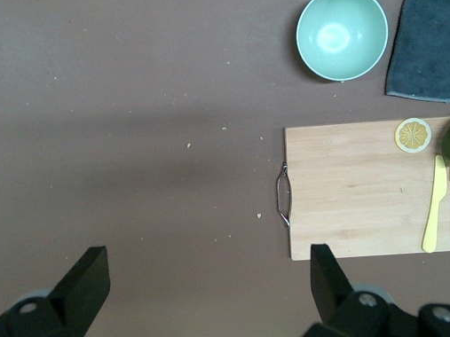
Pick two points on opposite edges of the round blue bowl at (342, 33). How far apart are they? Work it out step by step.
Actual size: about 13.3 cm
Edge pixels: (296, 33), (387, 33)
Size in the image = 387 - 296 = 91 px
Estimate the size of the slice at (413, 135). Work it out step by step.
Actual size: about 5.9 cm
Edge pixels: (395, 135), (430, 135)
Size in the image = 430 - 395 = 35 px
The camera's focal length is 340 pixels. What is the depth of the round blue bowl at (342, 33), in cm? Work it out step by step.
Depth = focal length * actual size / size in the image = 340 * 13.3 / 91 = 49.7 cm
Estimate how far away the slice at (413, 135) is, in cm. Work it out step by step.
Depth = focal length * actual size / size in the image = 340 * 5.9 / 35 = 57.3 cm
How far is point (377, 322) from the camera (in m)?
0.09
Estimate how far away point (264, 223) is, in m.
0.60
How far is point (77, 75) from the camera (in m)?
0.56
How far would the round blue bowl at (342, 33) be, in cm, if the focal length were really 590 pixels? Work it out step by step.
Depth = focal length * actual size / size in the image = 590 * 13.3 / 91 = 86.2 cm
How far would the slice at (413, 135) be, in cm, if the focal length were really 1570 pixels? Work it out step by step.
Depth = focal length * actual size / size in the image = 1570 * 5.9 / 35 = 264.7 cm
